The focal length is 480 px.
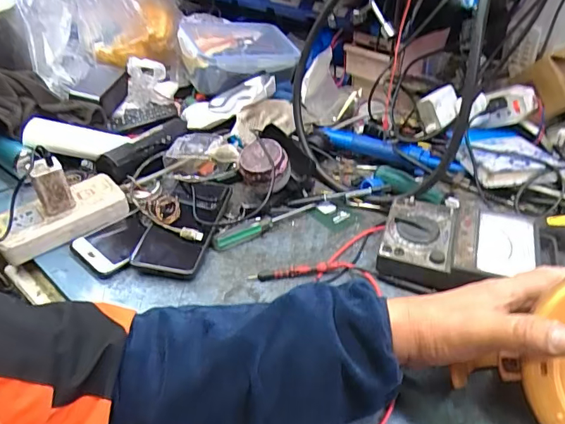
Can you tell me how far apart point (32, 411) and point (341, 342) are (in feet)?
0.684

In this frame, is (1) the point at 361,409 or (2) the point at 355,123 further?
(2) the point at 355,123

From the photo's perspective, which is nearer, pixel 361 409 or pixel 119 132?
pixel 361 409

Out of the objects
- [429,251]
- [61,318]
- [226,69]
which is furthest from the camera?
[226,69]

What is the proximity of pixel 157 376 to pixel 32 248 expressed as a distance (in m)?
0.288

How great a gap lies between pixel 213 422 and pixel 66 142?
0.513 metres

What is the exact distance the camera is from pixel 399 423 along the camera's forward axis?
38.9 cm

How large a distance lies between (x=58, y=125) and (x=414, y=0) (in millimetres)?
524

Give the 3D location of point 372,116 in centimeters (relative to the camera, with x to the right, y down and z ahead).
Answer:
(14.8, -15.5, 77.0)

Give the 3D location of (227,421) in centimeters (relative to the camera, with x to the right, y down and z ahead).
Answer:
(-4.0, 15.3, 34.8)

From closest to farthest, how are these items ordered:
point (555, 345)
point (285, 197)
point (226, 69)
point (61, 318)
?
point (555, 345)
point (61, 318)
point (285, 197)
point (226, 69)

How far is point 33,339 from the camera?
30.9 centimetres

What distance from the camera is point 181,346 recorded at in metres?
0.357

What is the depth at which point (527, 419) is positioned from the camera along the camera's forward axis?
15.49 inches

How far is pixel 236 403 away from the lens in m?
0.347

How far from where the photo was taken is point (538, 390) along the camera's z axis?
310mm

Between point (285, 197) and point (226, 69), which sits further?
point (226, 69)

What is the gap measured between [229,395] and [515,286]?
0.236 m

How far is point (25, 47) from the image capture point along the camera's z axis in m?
0.794

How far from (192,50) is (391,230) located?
0.447 m

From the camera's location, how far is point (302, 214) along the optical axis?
2.031 feet

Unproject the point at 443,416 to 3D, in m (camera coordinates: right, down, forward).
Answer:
(0.135, 0.171, 0.394)

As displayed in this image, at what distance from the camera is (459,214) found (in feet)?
1.788
